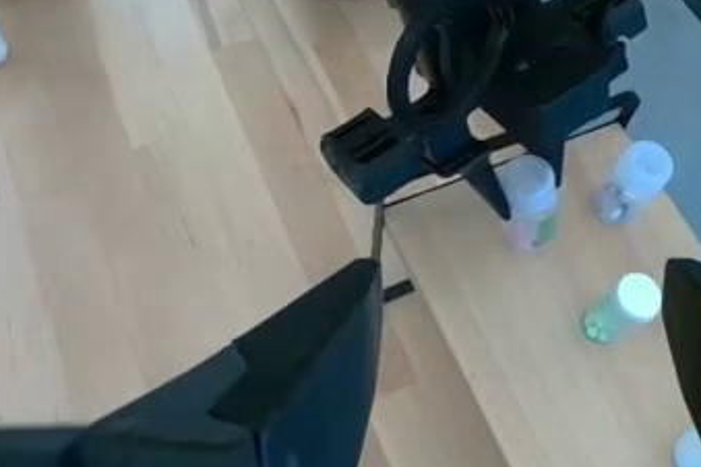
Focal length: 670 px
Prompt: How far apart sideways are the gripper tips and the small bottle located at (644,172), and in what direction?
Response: 4.3 inches right

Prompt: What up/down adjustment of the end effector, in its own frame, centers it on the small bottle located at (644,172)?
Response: 3.4 inches down

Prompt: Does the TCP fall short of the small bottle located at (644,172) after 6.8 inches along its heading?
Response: yes

